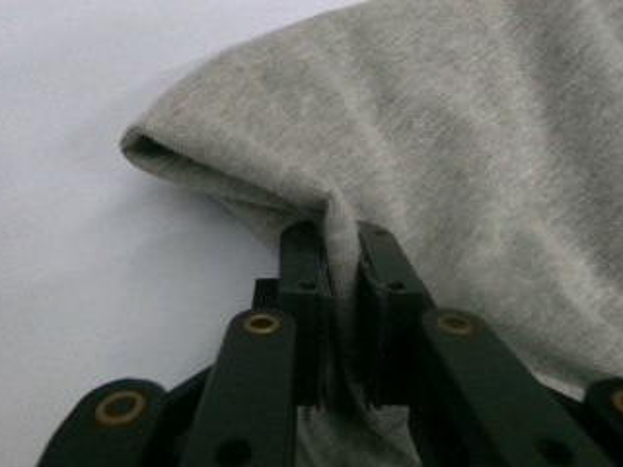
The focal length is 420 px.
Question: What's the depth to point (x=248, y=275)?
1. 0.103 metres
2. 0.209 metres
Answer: 1. 0.103 metres

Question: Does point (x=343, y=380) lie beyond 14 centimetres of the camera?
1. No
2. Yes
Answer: 1. No

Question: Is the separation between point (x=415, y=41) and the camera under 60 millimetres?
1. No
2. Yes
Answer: 1. No

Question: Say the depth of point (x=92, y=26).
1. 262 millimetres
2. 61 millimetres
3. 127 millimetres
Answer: 3. 127 millimetres

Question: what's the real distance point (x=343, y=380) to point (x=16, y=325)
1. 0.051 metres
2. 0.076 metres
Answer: 2. 0.076 metres

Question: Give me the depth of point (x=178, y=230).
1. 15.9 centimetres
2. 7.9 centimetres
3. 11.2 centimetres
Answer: 3. 11.2 centimetres

